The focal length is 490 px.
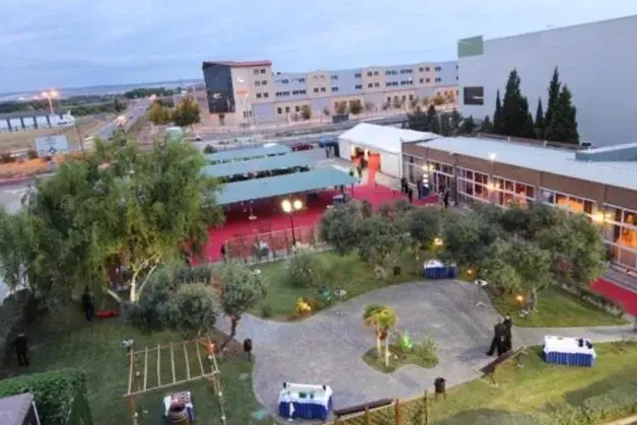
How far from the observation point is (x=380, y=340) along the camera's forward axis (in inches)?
534

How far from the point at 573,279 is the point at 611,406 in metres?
4.57

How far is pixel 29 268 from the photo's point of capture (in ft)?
47.2

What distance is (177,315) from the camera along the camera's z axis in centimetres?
1168

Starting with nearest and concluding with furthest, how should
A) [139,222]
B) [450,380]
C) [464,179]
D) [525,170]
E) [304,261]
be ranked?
[450,380]
[139,222]
[304,261]
[525,170]
[464,179]

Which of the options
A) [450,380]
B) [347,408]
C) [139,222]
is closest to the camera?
[347,408]

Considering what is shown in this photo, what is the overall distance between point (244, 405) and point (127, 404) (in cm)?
296

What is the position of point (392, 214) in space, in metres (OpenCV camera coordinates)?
(2.96, 0.08, 19.68)

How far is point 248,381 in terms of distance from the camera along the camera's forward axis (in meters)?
12.6

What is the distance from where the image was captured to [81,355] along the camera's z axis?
14.7 metres

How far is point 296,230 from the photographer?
23344mm

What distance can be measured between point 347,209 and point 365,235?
1721mm

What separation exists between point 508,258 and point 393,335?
392 centimetres

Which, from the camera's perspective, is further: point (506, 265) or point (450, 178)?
point (450, 178)

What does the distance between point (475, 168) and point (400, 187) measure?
7.48 m

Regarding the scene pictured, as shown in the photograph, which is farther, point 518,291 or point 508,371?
point 518,291

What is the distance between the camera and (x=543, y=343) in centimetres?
1328

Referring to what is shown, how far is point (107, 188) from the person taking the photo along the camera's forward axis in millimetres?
15118

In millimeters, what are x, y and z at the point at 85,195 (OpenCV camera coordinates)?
(-7124, -528, 14953)

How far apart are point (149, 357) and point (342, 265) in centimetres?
884

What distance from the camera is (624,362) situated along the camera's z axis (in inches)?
479

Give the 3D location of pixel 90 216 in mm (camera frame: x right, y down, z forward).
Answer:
(-6732, 120, 14448)

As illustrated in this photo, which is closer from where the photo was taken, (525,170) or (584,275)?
(584,275)
